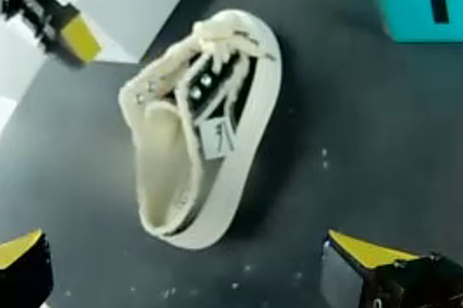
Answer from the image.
> Edge to edge, how wide is the shoe, in centimetres? Tell me briefly.
The real width of the shoe is roughly 13.9 cm.
> Give me the depth of the shoe. Use centimetres. Tell me briefly.
The depth of the shoe is 30.4 cm.
